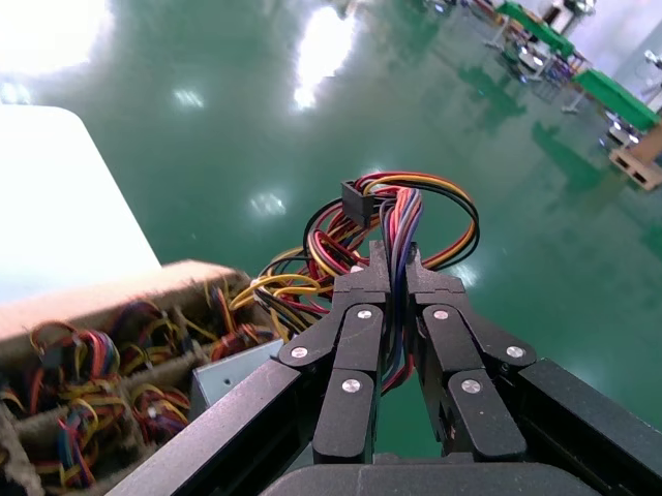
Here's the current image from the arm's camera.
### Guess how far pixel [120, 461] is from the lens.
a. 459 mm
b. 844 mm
a. 459 mm

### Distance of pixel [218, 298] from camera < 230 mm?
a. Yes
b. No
b. No

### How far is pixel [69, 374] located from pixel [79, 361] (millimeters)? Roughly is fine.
14 mm

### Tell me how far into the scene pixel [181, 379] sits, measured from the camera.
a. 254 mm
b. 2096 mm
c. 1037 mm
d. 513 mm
d. 513 mm

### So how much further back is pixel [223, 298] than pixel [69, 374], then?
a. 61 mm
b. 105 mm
b. 105 mm

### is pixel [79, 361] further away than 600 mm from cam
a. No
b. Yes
a. No

